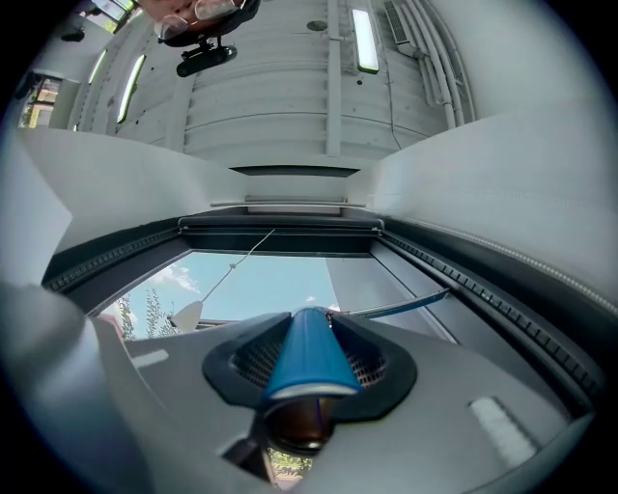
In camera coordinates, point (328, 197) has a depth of 44 in.
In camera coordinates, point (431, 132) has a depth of 48 in.
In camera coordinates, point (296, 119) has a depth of 47 in.
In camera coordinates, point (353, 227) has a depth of 17 in.
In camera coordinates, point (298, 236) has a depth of 16 in.
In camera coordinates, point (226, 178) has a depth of 29 in.
